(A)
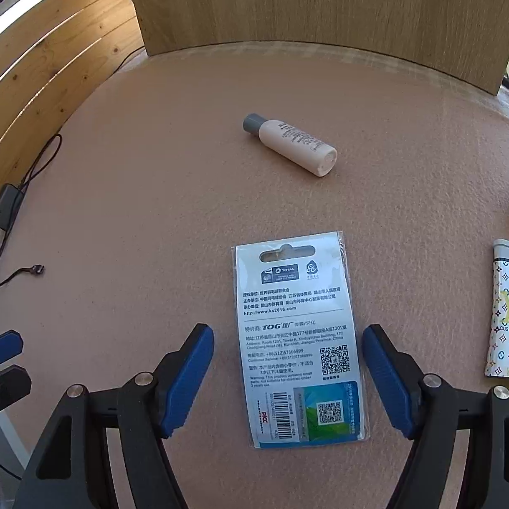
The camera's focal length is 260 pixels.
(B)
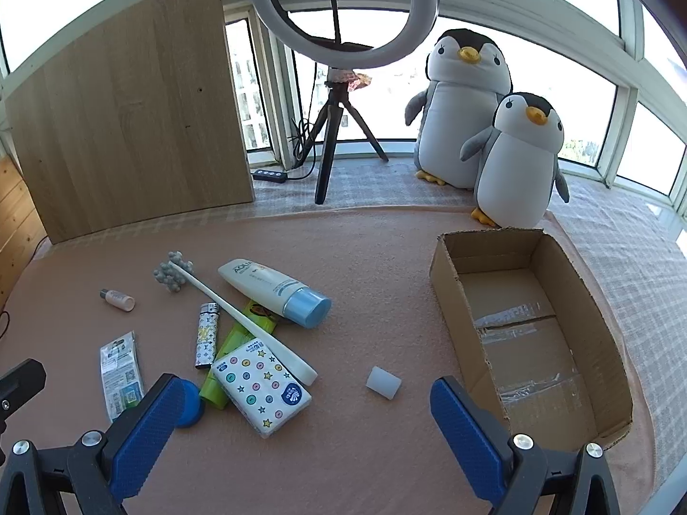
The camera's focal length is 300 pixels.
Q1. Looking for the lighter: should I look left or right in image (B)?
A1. left

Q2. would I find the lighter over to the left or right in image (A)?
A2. right

